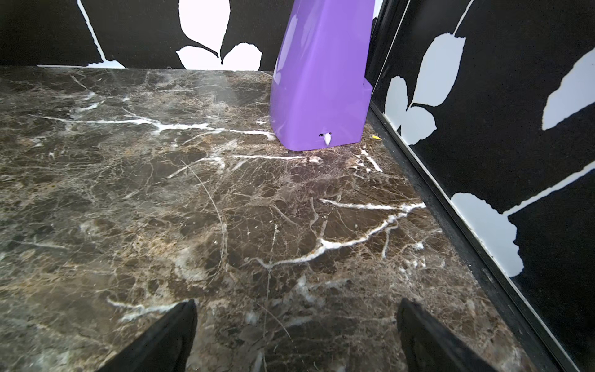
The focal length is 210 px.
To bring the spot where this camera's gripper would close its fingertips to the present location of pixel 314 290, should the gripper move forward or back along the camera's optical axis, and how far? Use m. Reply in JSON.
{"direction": "forward", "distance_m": 0.065}

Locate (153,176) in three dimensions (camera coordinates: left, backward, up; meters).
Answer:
(0.138, -0.204, 0.014)

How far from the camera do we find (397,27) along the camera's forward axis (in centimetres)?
36.4

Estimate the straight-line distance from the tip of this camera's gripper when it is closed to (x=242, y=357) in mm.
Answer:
68

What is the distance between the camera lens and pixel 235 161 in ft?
0.753

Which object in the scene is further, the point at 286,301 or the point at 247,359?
the point at 286,301

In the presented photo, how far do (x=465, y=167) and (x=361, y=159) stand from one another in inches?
5.78

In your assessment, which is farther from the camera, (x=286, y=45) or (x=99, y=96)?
(x=99, y=96)

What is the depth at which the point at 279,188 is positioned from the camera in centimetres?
21.5

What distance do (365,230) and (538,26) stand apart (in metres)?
0.252

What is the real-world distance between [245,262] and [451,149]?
309 millimetres

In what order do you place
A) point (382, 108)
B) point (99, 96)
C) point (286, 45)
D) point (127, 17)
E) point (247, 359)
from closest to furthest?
point (247, 359), point (286, 45), point (99, 96), point (127, 17), point (382, 108)

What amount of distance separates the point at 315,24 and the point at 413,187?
7.29 inches

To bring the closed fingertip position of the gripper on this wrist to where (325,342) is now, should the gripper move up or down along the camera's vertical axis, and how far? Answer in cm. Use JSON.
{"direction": "down", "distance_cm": 4.5}

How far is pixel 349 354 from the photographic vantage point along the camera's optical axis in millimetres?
139

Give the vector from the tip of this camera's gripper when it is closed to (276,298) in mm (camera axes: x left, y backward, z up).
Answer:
(14, -59, -23)

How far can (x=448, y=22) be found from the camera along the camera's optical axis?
0.942ft

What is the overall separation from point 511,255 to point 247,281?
0.291m

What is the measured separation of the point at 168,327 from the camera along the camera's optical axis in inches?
2.99

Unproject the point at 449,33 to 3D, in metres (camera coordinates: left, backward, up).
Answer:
(-0.214, -0.287, 0.203)

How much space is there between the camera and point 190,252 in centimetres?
16.5

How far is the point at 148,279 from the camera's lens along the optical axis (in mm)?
150

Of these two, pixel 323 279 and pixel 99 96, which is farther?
pixel 99 96

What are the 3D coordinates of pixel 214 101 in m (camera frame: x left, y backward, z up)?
(0.111, -0.291, 0.116)

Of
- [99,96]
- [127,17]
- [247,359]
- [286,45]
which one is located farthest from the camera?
[127,17]

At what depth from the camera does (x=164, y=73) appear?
32.1 cm

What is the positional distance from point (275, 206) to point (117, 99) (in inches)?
9.86
